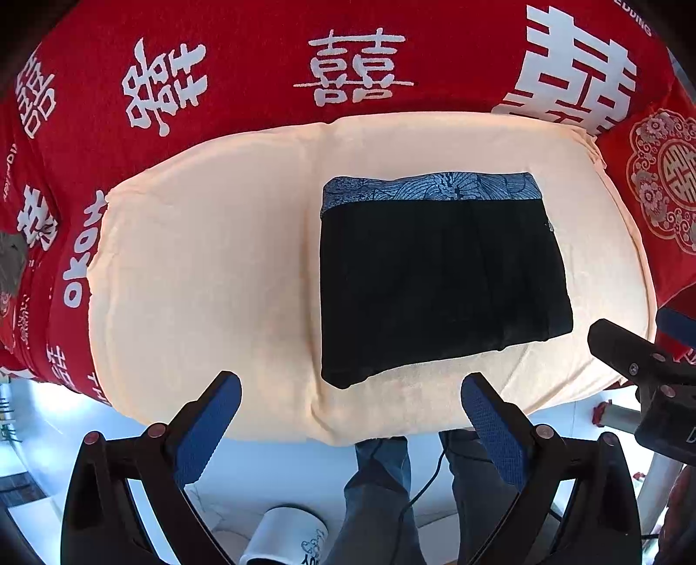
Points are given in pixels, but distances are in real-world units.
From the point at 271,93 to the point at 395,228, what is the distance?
0.334 meters

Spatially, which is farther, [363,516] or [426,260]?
[363,516]

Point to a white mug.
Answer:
(287, 538)

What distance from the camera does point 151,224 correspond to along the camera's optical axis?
1.180 feet

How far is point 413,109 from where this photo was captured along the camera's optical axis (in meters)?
0.370

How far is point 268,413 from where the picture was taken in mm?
317

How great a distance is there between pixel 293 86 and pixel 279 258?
0.295 metres

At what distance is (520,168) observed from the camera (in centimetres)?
33.3

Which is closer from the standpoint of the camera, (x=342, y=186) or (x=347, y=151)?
(x=342, y=186)

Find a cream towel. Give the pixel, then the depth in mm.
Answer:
(209,260), 343 mm

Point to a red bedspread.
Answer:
[261,65]

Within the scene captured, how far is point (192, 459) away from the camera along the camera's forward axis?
65mm

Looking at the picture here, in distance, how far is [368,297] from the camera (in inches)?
9.70

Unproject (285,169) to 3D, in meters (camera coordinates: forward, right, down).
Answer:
(0.377, -0.101, -0.196)

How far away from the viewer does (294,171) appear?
376 mm

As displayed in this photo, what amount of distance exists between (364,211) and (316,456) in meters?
0.742

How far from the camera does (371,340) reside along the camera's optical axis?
24.2cm

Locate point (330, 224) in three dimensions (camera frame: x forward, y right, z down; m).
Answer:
(0.261, -0.020, -0.071)

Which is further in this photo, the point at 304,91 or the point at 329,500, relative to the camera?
the point at 329,500
